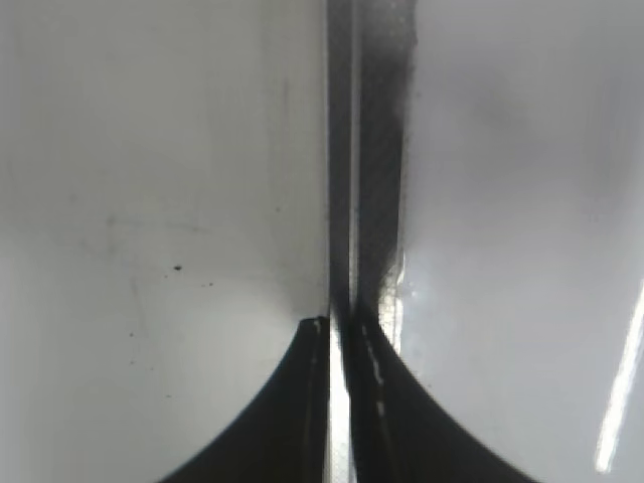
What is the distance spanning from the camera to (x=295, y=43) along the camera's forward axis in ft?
0.326

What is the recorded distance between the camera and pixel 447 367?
0.424ft

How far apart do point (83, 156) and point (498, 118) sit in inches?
3.51

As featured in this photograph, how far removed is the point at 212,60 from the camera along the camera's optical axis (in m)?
0.100

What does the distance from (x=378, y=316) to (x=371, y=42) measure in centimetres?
6.4

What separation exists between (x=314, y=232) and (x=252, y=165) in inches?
0.83

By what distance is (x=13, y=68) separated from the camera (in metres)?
0.099

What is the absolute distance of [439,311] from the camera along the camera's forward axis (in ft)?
0.403

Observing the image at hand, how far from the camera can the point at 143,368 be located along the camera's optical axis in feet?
0.434

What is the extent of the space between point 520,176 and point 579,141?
14 millimetres

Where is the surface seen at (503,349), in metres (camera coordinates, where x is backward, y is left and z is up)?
(-0.128, -0.046, -0.032)

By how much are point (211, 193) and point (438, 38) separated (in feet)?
0.190

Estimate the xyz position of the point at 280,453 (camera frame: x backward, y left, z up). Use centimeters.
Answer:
(-6.8, 0.6, -3.1)

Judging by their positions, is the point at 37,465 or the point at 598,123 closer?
the point at 598,123

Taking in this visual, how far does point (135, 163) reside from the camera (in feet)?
0.356

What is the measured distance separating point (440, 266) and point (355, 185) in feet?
0.095

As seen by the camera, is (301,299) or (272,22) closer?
(272,22)

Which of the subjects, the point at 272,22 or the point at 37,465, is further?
the point at 37,465

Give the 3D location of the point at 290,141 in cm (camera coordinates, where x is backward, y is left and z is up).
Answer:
(-10.7, 0.7, 1.8)

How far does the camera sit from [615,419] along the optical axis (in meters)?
0.138

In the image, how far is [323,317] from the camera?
0.123 m
